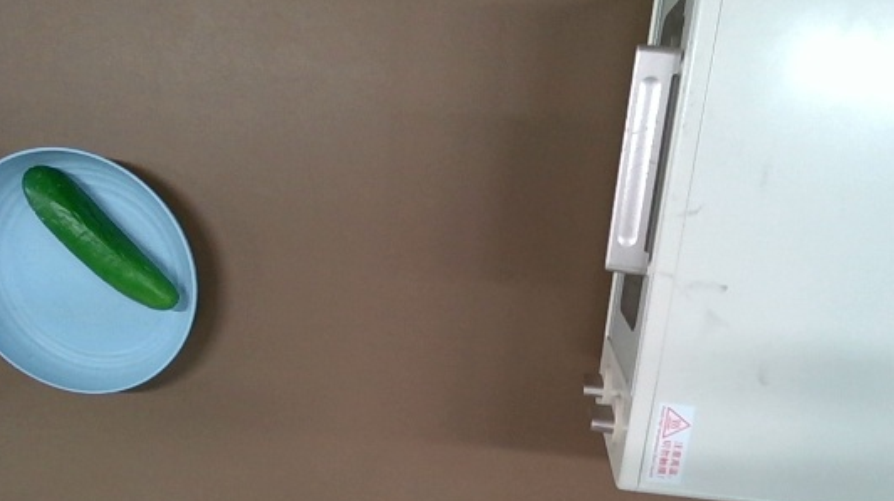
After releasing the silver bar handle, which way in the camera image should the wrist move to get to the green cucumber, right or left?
left
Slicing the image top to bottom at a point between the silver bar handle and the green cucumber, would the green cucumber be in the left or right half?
left
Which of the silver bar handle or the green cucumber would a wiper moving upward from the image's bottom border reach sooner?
the green cucumber
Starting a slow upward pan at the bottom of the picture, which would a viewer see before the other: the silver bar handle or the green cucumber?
the green cucumber
